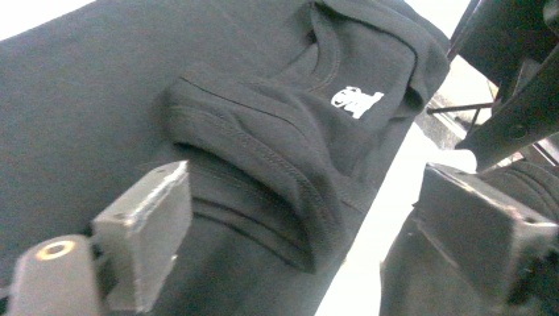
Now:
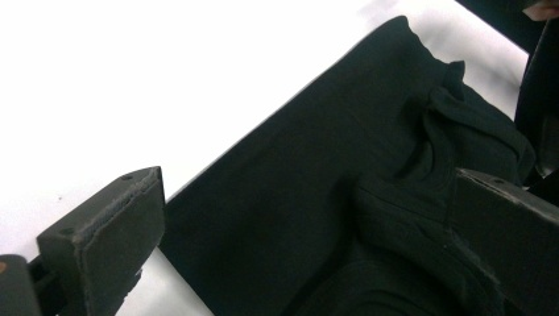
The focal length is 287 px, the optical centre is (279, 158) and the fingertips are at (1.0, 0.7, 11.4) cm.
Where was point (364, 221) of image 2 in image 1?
[172, 114]
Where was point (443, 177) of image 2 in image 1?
[321, 80]
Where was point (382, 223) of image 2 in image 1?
[188, 112]
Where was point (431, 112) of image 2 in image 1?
[319, 6]
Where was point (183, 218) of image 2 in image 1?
out of view
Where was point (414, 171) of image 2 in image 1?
[284, 72]
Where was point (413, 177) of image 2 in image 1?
[278, 77]
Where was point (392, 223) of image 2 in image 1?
[200, 112]
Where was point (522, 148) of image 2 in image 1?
[423, 46]
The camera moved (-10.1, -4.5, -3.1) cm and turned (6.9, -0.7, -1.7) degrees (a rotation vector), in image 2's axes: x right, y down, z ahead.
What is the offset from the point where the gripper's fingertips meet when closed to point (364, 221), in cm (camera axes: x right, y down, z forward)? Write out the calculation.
Same point in image 1: (172, 114)
Lens distortion: small
Without the rotation = (172, 114) rotated by (-6.9, 0.7, 1.7) degrees = (178, 146)
Shift in x = 178 - 364 = -186 px
Pixels from centre = 178 - 279 = -101 px
Depth = (focal length · move right - pixels from centre · move ahead) / shift = (287 · (-10.1) - (-101) · (-3.1)) / (-186) = (-2898.7 - 313.1) / (-186) = -3211.8 / (-186) = 17.3 cm
Right of the camera = (x - centre x) · depth / focal length = (364 - 279) · 17.3 / 287 = 5.1 cm
Down from the camera = (y - centre y) · depth / focal length = (221 - 158) · 17.3 / 287 = 3.8 cm
Offset = (right, down, depth) - fingertips = (5.1, 3.8, 17.3) - (1.0, 0.7, 11.4) = (4.1, 3.1, 5.9) cm
Between the fingers? no
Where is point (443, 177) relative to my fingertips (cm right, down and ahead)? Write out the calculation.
Same point in image 1: (321, 80)
Lens distortion: small
Without the rotation = (321, 80) rotated by (-6.9, 0.7, 1.7) degrees = (325, 117)
Shift in x = 325 - 443 = -118 px
Pixels from centre = 325 - 279 = 46 px
Depth = (focal length · move right - pixels from centre · move ahead) / shift = (287 · (-10.1) - 46 · (-3.1)) / (-118) = (-2898.7 - (-142.6)) / (-118) = -2756.1 / (-118) = 23.4 cm
Right of the camera = (x - centre x) · depth / focal length = (443 - 279) · 23.4 / 287 = 13.4 cm
Down from the camera = (y - centre y) · depth / focal length = (177 - 158) · 23.4 / 287 = 1.5 cm
Offset = (right, down, depth) - fingertips = (13.4, 1.5, 23.4) - (1.0, 0.7, 11.4) = (12.4, 0.8, 12.0) cm
Between the fingers? no
